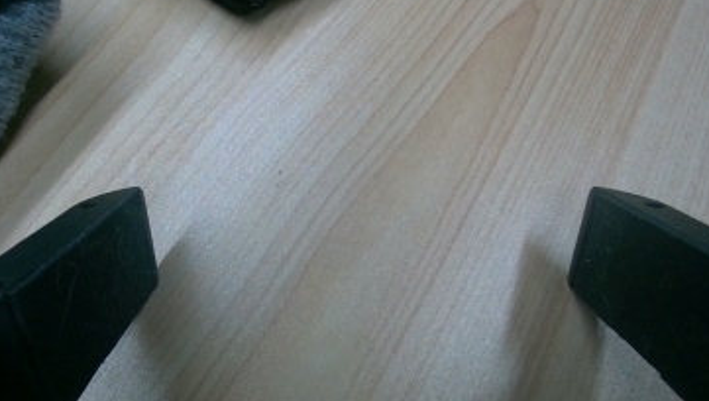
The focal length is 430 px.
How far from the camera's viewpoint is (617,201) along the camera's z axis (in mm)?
64

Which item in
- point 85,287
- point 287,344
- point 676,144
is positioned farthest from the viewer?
point 676,144

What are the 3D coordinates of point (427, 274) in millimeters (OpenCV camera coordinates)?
(16, 17, 97)

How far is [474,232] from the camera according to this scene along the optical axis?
0.101m

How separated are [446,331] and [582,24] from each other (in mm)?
101

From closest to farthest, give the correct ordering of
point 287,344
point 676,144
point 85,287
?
1. point 85,287
2. point 287,344
3. point 676,144

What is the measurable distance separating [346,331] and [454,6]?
0.100 metres

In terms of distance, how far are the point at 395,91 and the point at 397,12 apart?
0.095ft

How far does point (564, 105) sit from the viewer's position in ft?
0.386

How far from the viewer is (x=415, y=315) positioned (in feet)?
0.305

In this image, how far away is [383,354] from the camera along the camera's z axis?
0.089 meters

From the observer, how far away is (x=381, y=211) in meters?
0.102

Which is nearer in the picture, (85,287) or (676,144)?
(85,287)

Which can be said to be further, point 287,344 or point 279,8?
point 279,8

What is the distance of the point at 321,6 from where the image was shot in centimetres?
12.8

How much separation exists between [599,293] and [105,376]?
0.094 metres

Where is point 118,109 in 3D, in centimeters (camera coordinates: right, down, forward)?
(-6.2, -2.4, 11.0)

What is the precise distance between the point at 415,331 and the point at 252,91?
2.92 inches

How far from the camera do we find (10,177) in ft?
0.330

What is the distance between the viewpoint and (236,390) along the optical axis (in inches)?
3.32

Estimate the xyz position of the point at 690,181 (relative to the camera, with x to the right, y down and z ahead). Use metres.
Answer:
(0.084, -0.005, 0.110)

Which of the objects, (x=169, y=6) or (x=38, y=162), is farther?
(x=169, y=6)
